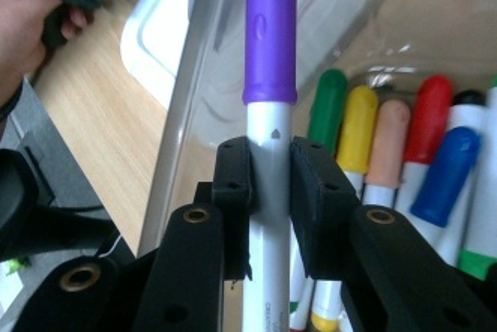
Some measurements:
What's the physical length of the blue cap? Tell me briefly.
Best guess, 4.6 cm.
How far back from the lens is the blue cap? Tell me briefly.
Close to 14.8 cm.
